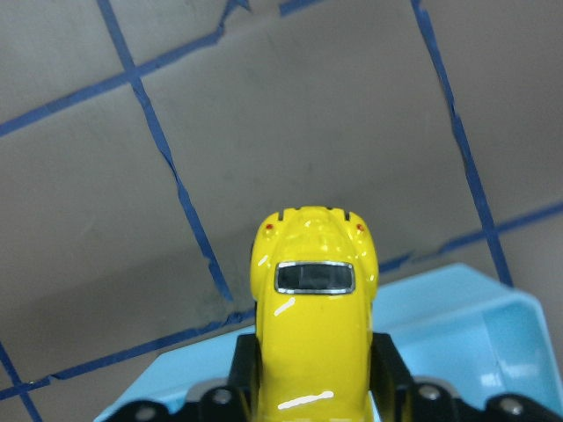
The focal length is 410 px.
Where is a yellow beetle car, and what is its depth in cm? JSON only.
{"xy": [313, 261], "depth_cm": 15.2}
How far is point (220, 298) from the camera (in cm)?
37.9
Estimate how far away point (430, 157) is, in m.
0.342
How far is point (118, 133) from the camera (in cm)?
36.0
